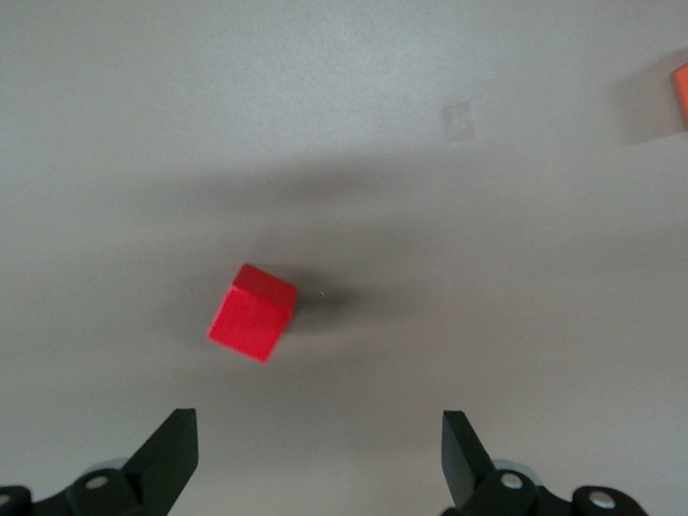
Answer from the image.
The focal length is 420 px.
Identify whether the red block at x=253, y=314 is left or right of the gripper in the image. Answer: left
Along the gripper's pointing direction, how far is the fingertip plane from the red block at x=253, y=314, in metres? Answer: 0.143 metres
